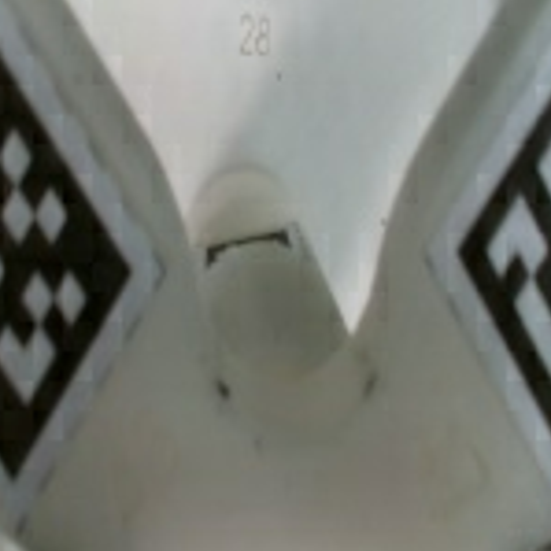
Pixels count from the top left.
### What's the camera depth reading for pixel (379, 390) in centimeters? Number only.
6.8

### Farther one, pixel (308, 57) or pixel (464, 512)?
pixel (308, 57)

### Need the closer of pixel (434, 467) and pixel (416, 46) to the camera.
pixel (434, 467)

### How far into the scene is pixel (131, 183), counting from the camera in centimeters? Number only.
6.2

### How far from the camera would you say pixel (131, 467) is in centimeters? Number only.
6.9

